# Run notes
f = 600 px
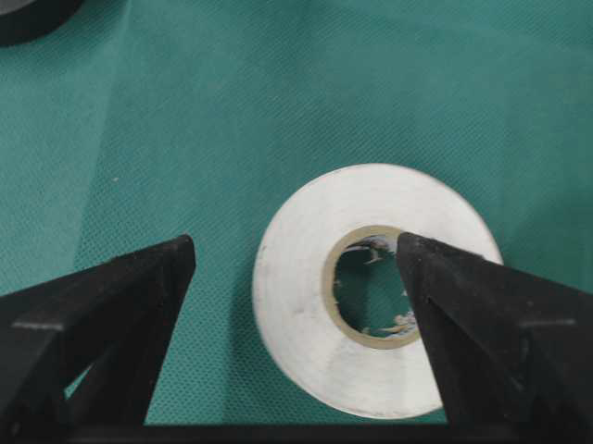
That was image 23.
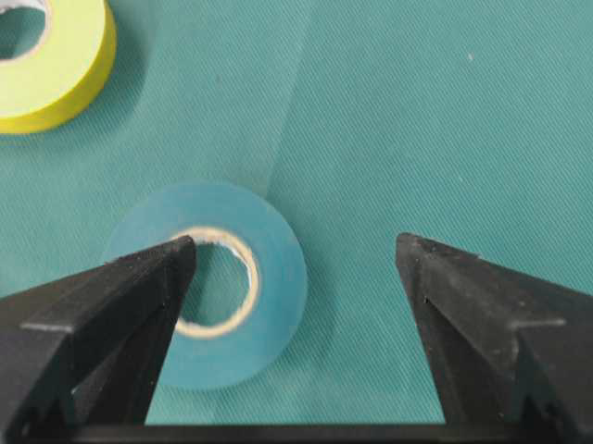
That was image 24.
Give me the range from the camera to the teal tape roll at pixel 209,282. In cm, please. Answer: 22.6
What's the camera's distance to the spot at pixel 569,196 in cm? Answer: 23.9
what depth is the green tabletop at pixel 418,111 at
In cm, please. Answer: 24.1
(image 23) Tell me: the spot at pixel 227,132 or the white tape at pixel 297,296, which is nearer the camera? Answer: white tape at pixel 297,296
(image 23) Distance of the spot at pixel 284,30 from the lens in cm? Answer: 21.2
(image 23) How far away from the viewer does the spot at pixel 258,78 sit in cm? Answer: 20.7
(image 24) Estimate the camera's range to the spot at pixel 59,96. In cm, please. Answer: 21.6
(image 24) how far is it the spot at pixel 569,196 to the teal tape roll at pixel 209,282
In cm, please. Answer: 14.6
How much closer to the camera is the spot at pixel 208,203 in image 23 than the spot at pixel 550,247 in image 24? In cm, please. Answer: 3.9
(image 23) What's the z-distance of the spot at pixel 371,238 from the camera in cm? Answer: 18.0
